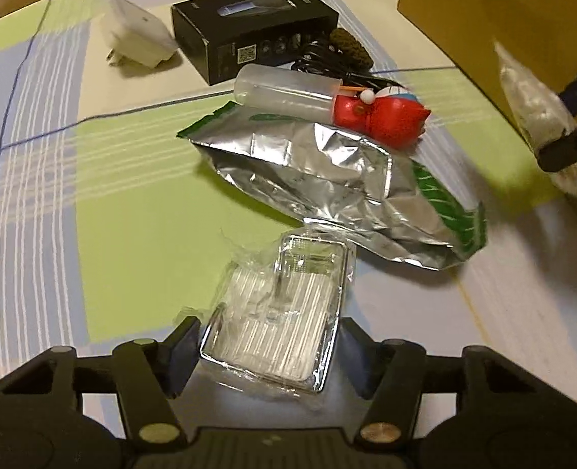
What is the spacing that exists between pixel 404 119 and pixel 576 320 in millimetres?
199

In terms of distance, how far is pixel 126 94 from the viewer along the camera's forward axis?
27.0 centimetres

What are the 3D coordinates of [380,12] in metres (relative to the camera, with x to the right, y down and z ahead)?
(0.113, -0.264, 0.388)

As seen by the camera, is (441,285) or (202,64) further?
(202,64)

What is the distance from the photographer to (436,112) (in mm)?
305

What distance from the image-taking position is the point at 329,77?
26.4cm

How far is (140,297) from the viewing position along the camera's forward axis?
194 mm

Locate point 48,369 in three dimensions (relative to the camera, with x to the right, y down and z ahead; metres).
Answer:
(-0.060, 0.034, 0.077)

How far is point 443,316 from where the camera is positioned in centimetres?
20.9

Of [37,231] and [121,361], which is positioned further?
[37,231]

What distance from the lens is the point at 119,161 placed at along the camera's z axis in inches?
9.39

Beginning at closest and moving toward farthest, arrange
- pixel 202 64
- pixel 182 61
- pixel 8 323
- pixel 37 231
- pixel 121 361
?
pixel 121 361 → pixel 8 323 → pixel 37 231 → pixel 202 64 → pixel 182 61

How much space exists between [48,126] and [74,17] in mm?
186

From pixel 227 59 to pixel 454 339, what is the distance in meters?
0.254

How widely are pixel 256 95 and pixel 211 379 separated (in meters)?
0.190

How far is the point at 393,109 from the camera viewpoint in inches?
9.38

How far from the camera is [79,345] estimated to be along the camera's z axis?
0.572ft

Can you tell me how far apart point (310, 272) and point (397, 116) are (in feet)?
0.426

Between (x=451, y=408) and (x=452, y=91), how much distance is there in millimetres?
286

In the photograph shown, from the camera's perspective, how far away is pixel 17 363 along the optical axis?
0.530 ft

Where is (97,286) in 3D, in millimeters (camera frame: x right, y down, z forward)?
(-107, 29, 193)

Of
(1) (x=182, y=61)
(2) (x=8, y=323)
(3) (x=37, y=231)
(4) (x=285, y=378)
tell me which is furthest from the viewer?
(1) (x=182, y=61)

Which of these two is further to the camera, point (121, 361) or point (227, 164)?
point (227, 164)
